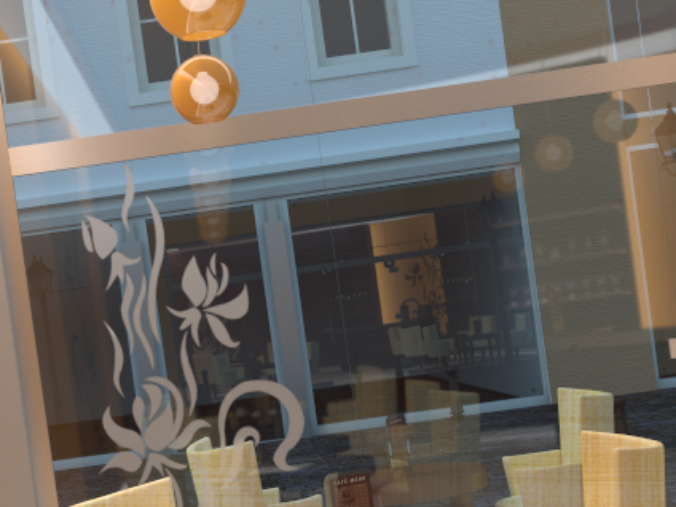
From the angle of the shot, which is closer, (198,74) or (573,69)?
(198,74)

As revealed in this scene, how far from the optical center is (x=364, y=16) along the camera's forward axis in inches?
282

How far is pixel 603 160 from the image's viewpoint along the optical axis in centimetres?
723

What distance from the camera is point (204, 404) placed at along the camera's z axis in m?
7.01

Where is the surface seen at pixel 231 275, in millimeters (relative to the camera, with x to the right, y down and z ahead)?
(-529, 107, 7053)

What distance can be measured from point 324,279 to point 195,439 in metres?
1.02

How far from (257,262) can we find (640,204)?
191 centimetres

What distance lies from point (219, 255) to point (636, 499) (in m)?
2.77

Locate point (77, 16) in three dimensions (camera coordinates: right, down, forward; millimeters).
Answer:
(-1300, -1181, 7055)

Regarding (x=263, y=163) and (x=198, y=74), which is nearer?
(x=198, y=74)

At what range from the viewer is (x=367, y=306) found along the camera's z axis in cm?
710

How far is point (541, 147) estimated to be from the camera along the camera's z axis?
721 cm

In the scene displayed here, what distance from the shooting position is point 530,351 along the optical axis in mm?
7159

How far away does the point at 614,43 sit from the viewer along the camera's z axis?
7270 mm

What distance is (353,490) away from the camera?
17.4 ft

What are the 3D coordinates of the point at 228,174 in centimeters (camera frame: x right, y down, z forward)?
(-55, -39, 708)

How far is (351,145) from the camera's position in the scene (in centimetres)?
714

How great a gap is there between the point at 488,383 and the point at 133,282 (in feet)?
6.04

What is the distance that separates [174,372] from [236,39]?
1.69 meters

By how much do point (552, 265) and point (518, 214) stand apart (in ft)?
0.99
